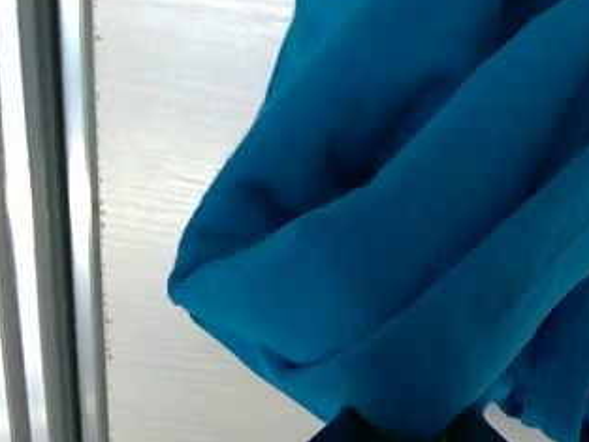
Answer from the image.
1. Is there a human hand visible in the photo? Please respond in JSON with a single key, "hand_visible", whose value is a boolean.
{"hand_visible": false}
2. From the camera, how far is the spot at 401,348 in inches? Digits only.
4.5
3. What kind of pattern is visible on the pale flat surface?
The pale surface has a faint, wood-grain-like streaked pattern.
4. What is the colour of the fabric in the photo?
Teal blue
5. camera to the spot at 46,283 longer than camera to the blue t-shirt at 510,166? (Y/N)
Y
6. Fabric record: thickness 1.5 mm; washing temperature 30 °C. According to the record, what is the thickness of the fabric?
1.5 mm
